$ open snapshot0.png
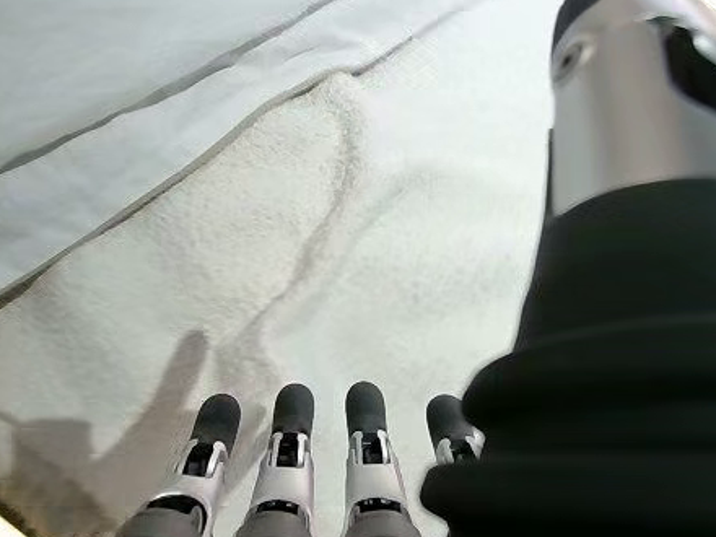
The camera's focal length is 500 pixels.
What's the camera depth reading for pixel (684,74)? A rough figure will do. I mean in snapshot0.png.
3 in.
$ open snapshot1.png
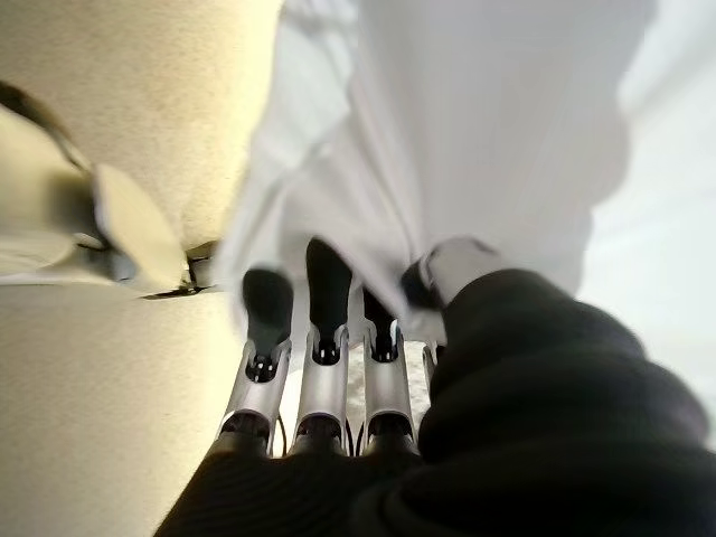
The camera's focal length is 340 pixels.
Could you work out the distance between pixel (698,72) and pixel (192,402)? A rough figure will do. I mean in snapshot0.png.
10 in.
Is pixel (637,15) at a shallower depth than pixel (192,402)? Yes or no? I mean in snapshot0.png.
Yes.
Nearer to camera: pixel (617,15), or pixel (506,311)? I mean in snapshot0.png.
Pixel (617,15).
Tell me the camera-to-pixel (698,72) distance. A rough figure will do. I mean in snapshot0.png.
3 in.
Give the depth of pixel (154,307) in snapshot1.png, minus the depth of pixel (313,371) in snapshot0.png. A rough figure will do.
5 in.
